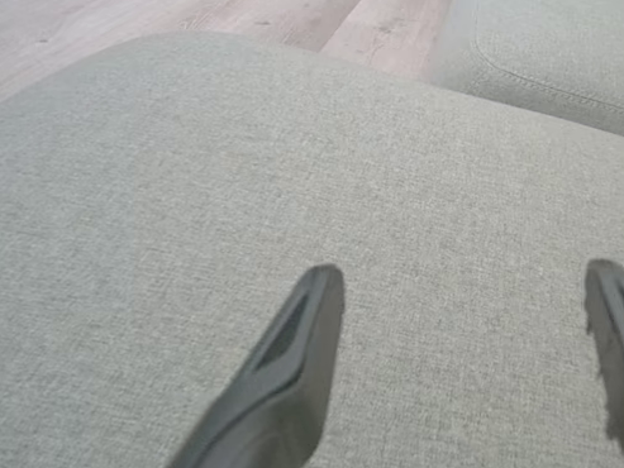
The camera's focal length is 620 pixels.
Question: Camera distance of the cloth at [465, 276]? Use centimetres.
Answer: 27.0 centimetres

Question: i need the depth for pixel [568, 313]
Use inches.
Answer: 10.1 inches

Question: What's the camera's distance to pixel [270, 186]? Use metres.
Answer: 0.312 metres

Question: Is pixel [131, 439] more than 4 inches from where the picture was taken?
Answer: yes

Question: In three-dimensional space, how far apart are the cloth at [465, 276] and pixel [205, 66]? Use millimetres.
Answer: 241 millimetres

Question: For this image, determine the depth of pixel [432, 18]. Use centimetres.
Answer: 169.7 centimetres

